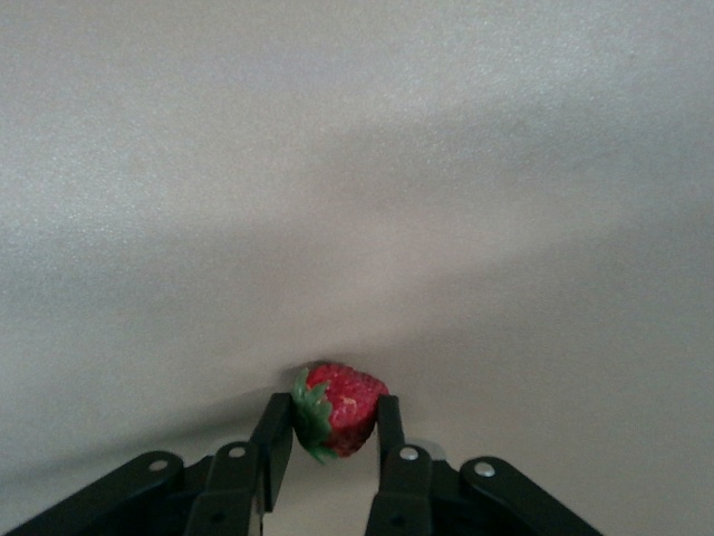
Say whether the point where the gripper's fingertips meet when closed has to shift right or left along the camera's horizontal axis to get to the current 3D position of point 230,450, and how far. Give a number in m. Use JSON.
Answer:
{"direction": "left", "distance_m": 0.025}

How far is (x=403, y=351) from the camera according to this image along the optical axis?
161 millimetres

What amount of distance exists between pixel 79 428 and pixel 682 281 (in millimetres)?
232

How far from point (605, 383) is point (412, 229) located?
10.0cm

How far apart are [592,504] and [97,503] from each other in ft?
0.611

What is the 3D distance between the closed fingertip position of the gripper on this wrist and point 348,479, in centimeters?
2.2

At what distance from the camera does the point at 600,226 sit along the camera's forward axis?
0.509 feet

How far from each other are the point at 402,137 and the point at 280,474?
0.118m

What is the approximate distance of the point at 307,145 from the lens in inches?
5.59

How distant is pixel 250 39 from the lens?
0.134 meters

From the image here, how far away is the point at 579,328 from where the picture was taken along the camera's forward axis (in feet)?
0.537

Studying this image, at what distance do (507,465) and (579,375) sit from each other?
75 millimetres

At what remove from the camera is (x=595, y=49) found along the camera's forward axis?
142 mm

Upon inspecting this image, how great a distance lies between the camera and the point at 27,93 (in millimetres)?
133

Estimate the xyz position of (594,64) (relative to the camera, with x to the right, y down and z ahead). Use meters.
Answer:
(0.078, -0.069, 0.143)

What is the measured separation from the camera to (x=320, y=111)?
14.0cm

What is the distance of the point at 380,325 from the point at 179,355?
74mm

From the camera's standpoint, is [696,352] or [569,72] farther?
[696,352]

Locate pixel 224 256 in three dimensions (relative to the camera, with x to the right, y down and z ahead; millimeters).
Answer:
(-47, -6, 148)

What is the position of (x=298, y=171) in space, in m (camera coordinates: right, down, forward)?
(-0.021, -0.034, 0.144)

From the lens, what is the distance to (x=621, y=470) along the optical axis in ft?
0.590

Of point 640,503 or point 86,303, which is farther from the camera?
point 640,503

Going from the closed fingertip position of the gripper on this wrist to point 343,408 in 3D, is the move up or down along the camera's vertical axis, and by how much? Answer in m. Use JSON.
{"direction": "up", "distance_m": 0.019}

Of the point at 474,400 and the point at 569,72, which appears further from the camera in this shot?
the point at 474,400

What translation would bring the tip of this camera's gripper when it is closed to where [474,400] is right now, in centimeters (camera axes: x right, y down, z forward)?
(5.5, -1.3, 0.3)
